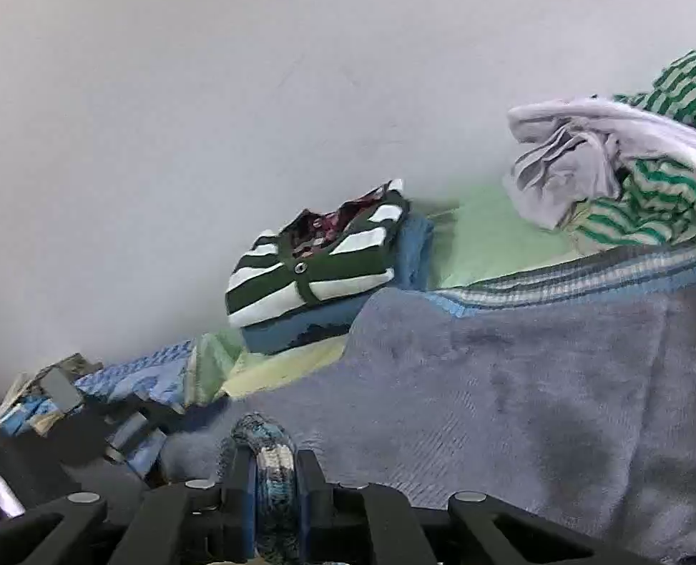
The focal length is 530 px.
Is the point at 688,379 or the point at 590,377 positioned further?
the point at 590,377

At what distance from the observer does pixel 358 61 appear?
64.6cm

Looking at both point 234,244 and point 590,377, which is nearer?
point 590,377

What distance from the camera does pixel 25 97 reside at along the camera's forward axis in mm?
751

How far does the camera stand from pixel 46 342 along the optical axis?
1.11 m

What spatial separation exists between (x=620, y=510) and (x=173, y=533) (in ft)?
0.94

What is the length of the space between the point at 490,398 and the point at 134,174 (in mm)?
667

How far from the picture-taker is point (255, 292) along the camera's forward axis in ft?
1.98

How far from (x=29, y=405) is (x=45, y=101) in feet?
2.28

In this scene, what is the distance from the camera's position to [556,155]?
1.767 ft

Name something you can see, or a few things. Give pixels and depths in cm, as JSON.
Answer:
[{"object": "blue garment", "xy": [312, 325], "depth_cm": 60.6}, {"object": "sweater", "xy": [527, 379], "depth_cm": 40.1}]

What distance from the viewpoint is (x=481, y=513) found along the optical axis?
0.08 m

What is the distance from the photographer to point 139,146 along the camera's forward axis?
776 millimetres

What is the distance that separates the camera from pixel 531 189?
583 mm

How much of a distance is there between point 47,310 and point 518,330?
1.00 m

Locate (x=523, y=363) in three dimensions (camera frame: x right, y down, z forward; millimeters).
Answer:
(145, 63, 416)

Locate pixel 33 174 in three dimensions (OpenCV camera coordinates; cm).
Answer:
(-56.6, -21.2, 84.1)

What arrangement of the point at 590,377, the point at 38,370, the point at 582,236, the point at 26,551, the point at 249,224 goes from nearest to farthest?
the point at 26,551 < the point at 590,377 < the point at 582,236 < the point at 249,224 < the point at 38,370
